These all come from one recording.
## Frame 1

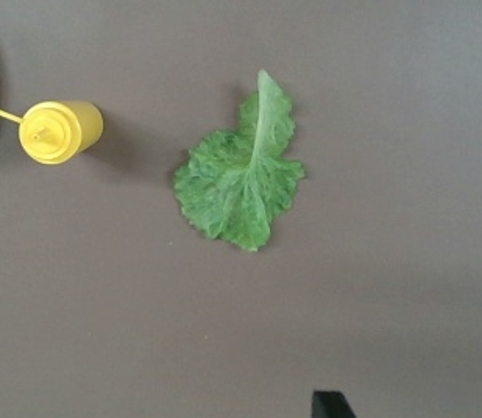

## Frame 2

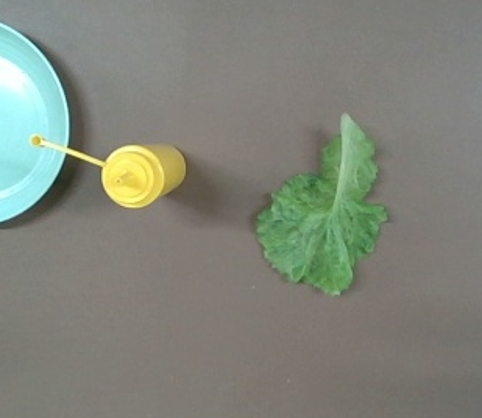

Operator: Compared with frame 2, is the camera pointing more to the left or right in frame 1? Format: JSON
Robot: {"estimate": "right"}
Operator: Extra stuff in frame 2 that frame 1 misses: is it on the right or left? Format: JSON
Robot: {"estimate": "left"}
